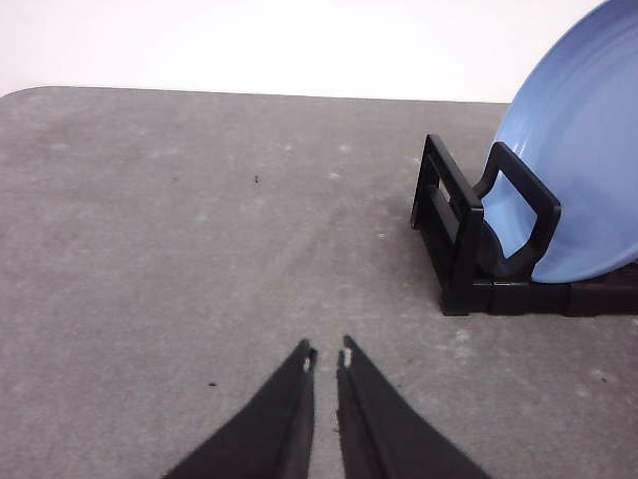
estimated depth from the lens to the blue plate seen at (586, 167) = 330 millimetres
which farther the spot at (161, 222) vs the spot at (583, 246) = the spot at (161, 222)
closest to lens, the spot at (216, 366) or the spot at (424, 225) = the spot at (216, 366)
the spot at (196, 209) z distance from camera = 415 millimetres
